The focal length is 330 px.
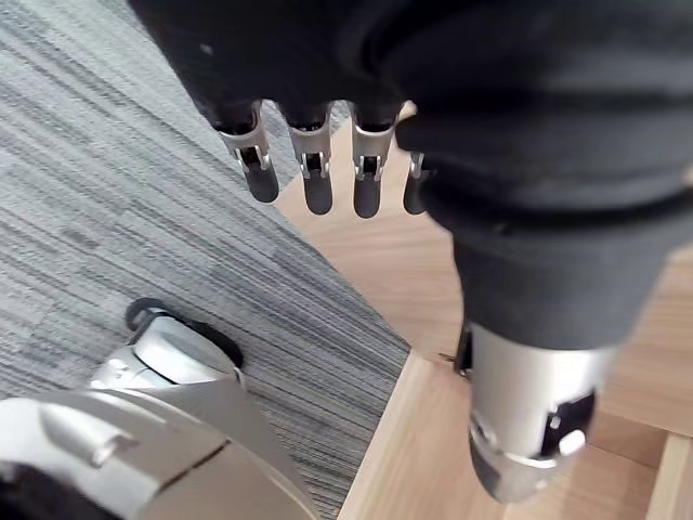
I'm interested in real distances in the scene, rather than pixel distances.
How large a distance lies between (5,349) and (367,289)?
0.513 m

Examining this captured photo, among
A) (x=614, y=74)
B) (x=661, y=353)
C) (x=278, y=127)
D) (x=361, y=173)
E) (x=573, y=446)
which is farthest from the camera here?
(x=278, y=127)

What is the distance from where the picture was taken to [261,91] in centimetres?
7.2

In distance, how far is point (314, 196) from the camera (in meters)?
0.147

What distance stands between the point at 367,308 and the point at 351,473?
1.082 ft

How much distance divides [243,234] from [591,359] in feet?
1.869

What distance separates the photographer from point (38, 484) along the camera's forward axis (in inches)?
4.89

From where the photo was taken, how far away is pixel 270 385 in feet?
1.937

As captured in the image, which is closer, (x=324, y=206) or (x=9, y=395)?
(x=324, y=206)

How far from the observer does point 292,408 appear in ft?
1.995

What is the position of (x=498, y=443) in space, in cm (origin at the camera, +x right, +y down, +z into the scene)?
(4.6, 5.6, 10.6)

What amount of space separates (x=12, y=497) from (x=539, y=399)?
183mm

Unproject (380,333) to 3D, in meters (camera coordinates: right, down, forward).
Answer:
(0.054, 0.133, 0.697)

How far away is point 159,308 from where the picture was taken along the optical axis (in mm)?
515

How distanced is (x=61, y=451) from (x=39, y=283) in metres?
0.452

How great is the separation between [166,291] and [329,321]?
286 mm

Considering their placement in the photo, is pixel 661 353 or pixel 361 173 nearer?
pixel 361 173

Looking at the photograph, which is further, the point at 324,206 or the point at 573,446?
the point at 324,206

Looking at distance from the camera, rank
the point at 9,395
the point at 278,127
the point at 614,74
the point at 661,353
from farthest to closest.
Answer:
the point at 278,127, the point at 9,395, the point at 661,353, the point at 614,74

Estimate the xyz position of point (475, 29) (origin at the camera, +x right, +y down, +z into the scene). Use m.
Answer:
(0.014, -0.028, 0.038)

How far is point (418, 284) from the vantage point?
420 mm

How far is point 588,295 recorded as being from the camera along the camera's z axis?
6.2cm

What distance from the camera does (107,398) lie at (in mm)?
175
